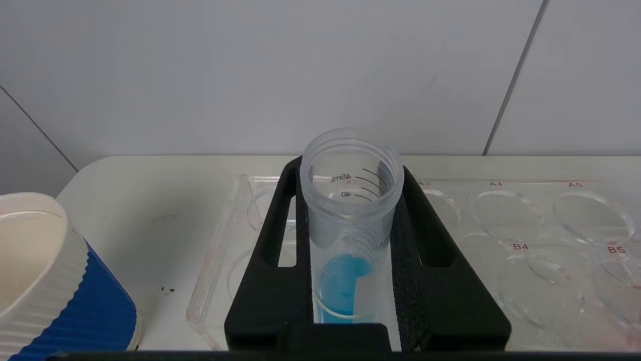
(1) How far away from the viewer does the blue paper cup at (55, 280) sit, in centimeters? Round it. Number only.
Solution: 13
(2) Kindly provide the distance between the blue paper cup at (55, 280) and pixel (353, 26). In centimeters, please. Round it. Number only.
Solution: 21
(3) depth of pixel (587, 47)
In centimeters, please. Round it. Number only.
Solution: 21
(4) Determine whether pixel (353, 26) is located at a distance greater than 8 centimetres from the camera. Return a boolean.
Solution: true
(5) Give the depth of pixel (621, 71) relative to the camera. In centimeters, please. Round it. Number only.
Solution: 22
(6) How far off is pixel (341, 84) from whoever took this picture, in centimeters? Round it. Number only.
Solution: 24
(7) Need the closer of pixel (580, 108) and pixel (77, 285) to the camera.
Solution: pixel (77, 285)
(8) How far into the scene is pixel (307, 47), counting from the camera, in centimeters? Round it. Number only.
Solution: 22
